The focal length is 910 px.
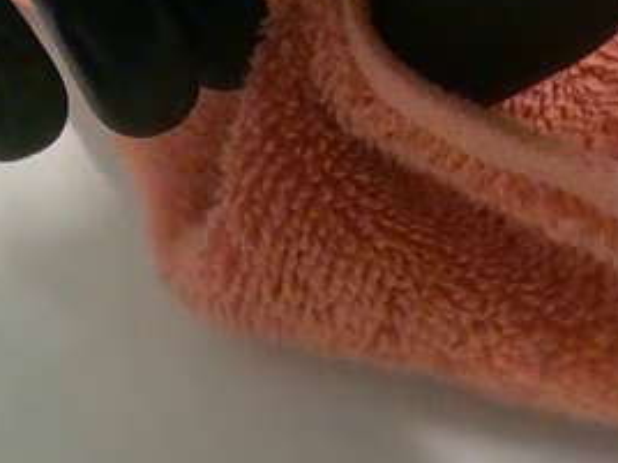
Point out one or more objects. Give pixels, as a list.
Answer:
- towel (547,254)

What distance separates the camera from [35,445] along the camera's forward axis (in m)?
0.223

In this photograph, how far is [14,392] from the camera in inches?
9.20

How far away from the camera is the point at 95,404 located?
23.0cm

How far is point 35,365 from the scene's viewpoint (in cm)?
23.9
